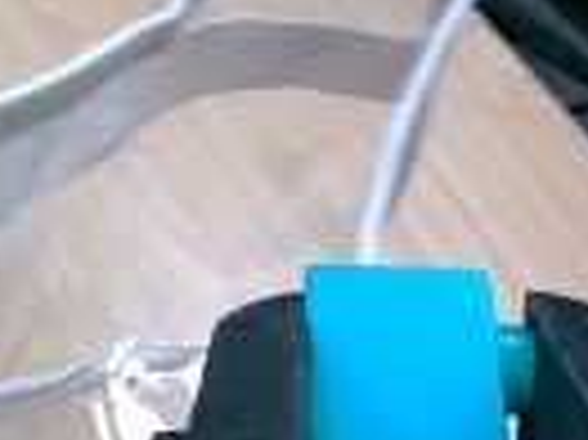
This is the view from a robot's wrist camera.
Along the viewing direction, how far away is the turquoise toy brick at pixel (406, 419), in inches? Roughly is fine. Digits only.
4
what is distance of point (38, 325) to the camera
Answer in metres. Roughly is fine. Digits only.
0.38
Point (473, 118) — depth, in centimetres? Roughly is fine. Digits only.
53
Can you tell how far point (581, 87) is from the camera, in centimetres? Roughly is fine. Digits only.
176
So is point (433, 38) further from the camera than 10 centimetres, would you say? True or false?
True.
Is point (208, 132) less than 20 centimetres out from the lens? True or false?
False.
